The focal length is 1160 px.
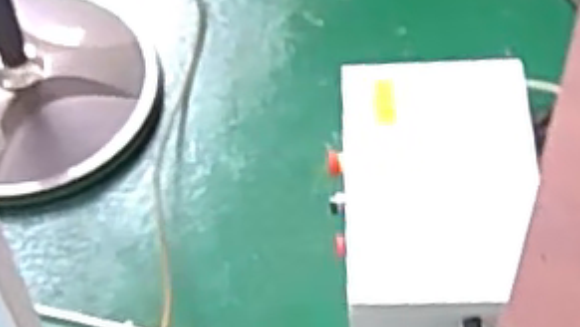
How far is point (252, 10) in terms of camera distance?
2044 mm

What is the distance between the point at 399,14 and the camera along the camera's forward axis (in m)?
2.03

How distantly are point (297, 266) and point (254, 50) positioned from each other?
1.494 feet

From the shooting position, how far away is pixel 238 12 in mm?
2045

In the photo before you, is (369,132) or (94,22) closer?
(369,132)

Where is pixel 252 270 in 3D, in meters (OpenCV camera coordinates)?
(-0.056, 0.155, 1.708)

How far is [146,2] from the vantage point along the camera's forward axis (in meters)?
2.08

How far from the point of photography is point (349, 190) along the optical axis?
173.0cm

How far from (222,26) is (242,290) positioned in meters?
0.54

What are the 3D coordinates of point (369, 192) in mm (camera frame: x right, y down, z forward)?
(117, 42, 1727)

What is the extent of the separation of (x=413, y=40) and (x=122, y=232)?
1.954ft

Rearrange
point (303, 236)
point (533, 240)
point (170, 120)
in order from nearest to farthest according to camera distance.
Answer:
point (533, 240) < point (303, 236) < point (170, 120)

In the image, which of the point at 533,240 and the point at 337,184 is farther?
the point at 337,184

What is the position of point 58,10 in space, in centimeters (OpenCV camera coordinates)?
(-41.9, -27.6, 208.4)

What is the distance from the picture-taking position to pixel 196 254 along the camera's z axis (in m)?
1.75

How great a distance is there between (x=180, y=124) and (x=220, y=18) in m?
0.24

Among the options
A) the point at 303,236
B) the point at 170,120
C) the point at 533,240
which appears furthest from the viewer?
the point at 170,120

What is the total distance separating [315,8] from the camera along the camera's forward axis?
200.7 cm

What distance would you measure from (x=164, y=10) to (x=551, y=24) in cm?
68.8

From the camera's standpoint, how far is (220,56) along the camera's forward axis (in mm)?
2001

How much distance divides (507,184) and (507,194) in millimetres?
15

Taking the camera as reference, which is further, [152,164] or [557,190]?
[152,164]

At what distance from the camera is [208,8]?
2044 millimetres
